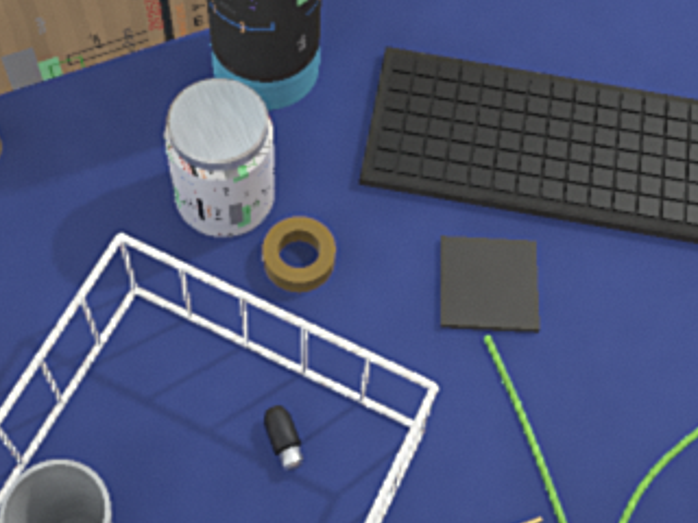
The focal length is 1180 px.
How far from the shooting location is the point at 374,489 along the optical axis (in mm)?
833

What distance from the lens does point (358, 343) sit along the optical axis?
87.8 centimetres

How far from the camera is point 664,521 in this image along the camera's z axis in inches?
32.73

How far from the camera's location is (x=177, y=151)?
2.684ft

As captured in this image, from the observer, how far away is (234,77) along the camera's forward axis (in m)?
0.931

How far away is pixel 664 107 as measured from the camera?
0.959 meters

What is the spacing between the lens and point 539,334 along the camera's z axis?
887 mm

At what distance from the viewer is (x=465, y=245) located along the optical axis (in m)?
0.909

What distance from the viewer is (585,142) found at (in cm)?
94.3

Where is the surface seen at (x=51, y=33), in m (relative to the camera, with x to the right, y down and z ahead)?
(-0.334, -0.256, 1.315)
